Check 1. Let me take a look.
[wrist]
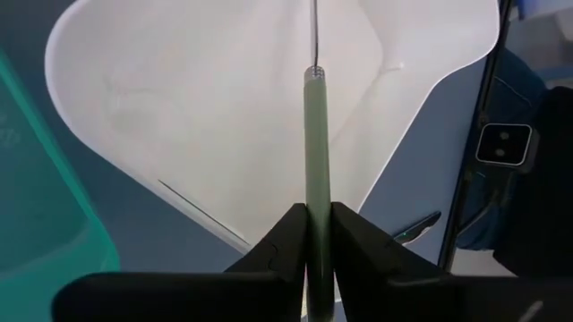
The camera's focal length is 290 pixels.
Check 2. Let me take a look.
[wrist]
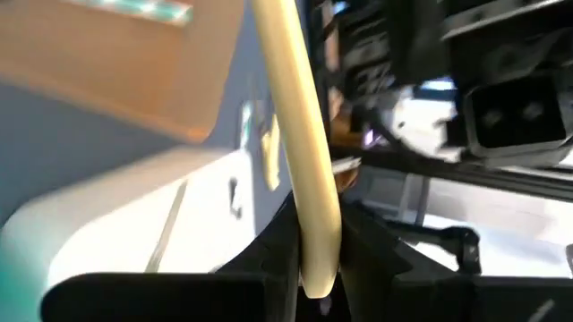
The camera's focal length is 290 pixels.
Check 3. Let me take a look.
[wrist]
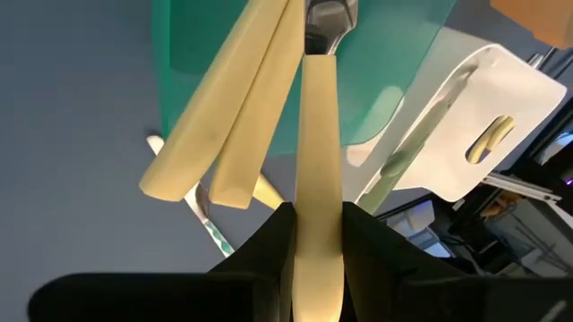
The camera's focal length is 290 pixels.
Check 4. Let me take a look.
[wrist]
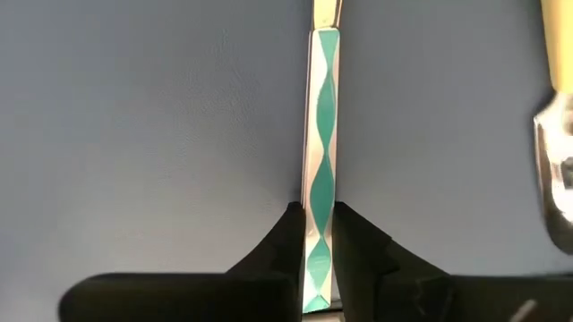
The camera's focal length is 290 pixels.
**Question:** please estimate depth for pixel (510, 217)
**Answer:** 134 mm

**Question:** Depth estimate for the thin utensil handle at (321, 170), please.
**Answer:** 99 mm

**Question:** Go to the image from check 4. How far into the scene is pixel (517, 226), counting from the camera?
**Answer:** 139 mm

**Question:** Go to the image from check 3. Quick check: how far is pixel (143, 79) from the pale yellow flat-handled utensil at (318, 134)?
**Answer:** 115 mm

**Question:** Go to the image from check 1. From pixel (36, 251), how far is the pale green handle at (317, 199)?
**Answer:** 137 mm

